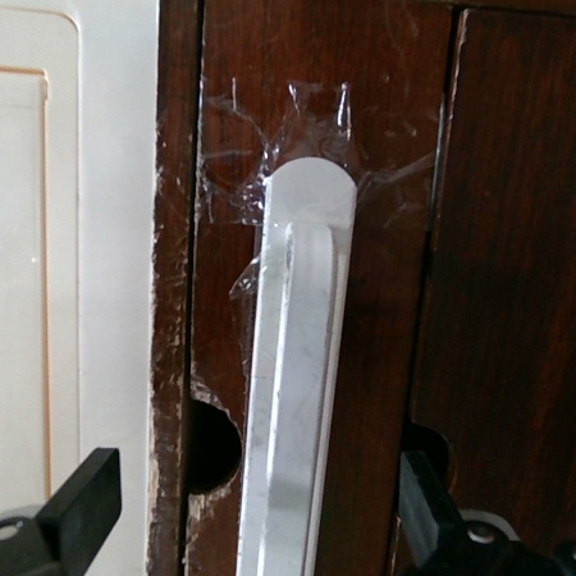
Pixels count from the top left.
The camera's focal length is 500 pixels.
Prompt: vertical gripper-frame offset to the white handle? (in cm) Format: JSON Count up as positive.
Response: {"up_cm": 7.8}

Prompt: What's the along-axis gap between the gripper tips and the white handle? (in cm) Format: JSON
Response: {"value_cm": 1.3}

